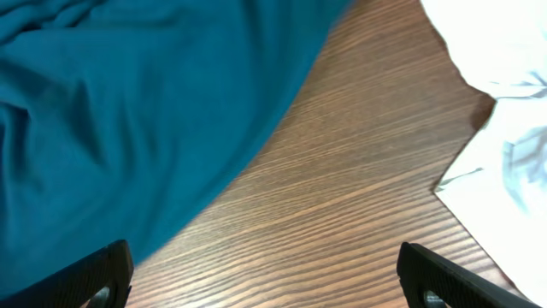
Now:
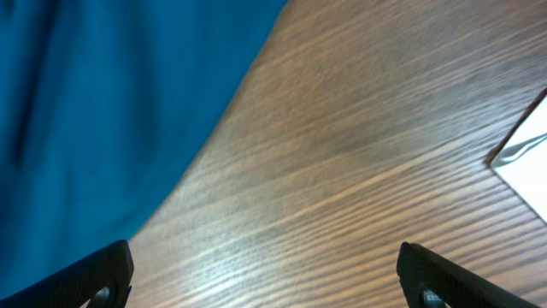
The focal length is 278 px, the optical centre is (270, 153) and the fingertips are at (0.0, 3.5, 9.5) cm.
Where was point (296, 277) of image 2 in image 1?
[289, 269]
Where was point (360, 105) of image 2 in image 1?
[346, 140]
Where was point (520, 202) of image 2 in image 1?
[457, 223]
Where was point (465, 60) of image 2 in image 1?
[414, 119]
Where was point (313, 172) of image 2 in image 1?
[310, 183]
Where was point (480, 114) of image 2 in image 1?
[425, 155]
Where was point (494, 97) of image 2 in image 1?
[434, 144]
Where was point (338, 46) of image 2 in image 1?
[334, 101]
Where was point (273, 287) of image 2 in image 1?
[270, 277]
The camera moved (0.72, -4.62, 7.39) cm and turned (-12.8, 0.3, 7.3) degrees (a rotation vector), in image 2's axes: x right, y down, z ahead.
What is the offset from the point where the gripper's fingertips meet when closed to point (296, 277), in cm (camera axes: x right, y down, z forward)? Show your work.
Same point in image 1: (289, 269)
Lens distortion: small
Corrected for the turn = (289, 269) rotated by (12.8, -0.3, -7.3) degrees = (296, 198)
Disparity in y = 198 - 277 = -79 px
Pixels from centre = 198 - 153 = 45 px
Depth = (focal length × move down - pixels from centre × move ahead) / disparity = (278 × (-4.62) - 45 × 7.39) / (-79) = (-1284.36 - 332.55) / (-79) = -1616.91 / (-79) = 20.5 cm
Right of the camera = (x - centre x) × depth / focal length = (296 - 270) × 20.5 / 278 = 1.9 cm
Down from the camera = (y - centre y) × depth / focal length = (277 - 153) × 20.5 / 278 = 9.1 cm
Offset = (right, down, depth) - fingertips = (1.9, 9.1, 20.5) - (0.0, 3.5, 9.5) = (1.9, 5.6, 11.0) cm
Between the fingers? no
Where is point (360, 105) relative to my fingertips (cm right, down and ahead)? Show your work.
Same point in image 1: (346, 140)
Lens distortion: small
Corrected for the turn = (346, 140) rotated by (12.8, -0.3, -7.3) degrees = (341, 66)
Disparity in y = 66 - 105 = -39 px
Pixels from centre = 66 - 153 = -87 px
Depth = (focal length × move down - pixels from centre × move ahead) / disparity = (278 × (-4.62) - (-87) × 7.39) / (-39) = (-1284.36 - (-642.93)) / (-39) = -641.43 / (-39) = 16.4 cm
Right of the camera = (x - centre x) × depth / focal length = (360 - 270) × 16.4 / 278 = 5.3 cm
Down from the camera = (y - centre y) × depth / focal length = (105 - 153) × 16.4 / 278 = -2.8 cm
Offset = (right, down, depth) - fingertips = (5.3, -2.8, 16.4) - (0.0, 3.5, 9.5) = (5.3, -6.3, 6.9) cm
Between the fingers? no
